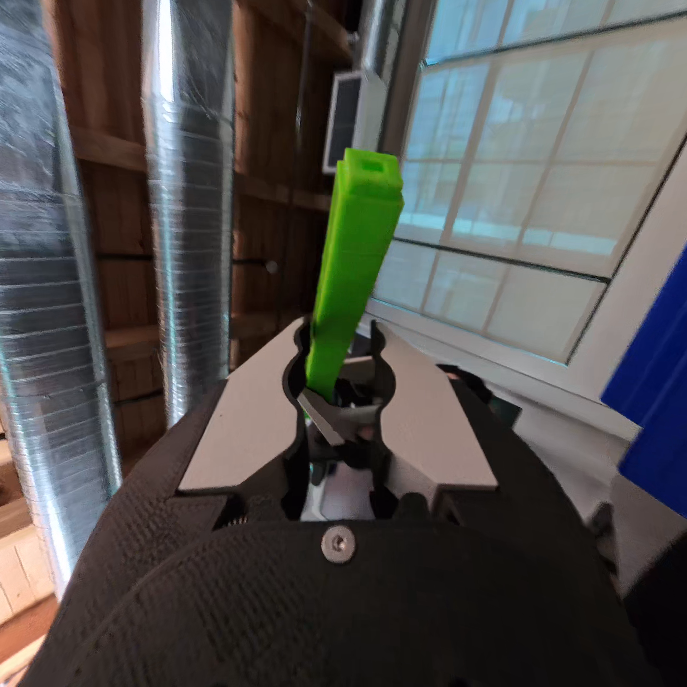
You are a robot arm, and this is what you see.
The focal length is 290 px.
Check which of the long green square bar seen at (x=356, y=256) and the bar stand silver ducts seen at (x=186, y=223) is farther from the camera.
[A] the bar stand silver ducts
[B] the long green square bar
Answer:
[A] the bar stand silver ducts
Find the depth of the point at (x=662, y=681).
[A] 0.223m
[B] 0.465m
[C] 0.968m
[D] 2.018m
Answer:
[A] 0.223m
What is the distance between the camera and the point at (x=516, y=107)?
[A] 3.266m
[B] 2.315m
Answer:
[B] 2.315m
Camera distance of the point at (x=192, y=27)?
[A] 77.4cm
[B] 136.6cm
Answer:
[B] 136.6cm
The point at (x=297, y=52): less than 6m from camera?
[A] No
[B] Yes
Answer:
[B] Yes
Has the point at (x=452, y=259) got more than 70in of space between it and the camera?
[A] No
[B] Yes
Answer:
[B] Yes
